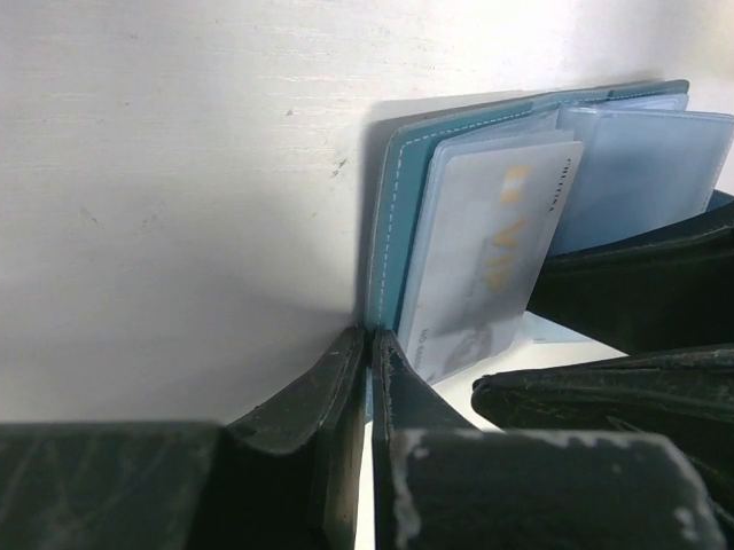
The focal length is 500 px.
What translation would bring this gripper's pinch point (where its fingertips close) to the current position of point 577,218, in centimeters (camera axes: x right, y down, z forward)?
(7.5, -3.9, 2.8)

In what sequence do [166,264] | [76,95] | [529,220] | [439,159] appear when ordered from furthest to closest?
[529,220]
[439,159]
[166,264]
[76,95]

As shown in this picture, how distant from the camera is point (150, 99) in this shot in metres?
0.09

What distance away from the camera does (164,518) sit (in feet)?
0.10

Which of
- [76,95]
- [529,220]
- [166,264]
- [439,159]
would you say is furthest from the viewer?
[529,220]

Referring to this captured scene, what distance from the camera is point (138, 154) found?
0.09m

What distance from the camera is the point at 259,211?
0.11 meters

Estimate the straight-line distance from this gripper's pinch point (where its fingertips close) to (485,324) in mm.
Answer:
47

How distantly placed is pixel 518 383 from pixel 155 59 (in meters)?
0.11

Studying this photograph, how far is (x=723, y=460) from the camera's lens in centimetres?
11.4

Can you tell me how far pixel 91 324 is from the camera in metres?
0.10

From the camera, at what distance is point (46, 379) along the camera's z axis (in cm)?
9.9

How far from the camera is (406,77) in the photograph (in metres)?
0.12

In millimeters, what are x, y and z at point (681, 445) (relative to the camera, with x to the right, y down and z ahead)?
(77, 42, 117)

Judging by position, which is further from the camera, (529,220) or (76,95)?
(529,220)

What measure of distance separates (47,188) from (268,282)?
0.05m

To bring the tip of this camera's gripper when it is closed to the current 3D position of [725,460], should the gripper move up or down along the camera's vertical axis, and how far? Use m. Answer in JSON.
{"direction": "down", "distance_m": 0.026}

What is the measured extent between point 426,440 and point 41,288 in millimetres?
85

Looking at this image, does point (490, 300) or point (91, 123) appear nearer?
point (91, 123)

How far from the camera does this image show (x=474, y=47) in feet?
0.42

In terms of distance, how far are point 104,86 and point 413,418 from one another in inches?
2.90

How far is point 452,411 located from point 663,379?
6.5 centimetres

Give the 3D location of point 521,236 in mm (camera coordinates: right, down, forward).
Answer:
(50, -12, 158)

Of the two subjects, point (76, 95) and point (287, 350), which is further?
point (287, 350)

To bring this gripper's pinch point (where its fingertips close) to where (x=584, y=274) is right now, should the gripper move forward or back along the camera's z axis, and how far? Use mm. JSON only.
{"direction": "forward", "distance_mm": 19}

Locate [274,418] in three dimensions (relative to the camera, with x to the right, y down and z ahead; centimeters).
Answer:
(-1.5, 2.3, 8.0)

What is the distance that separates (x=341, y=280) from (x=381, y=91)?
1.96 inches
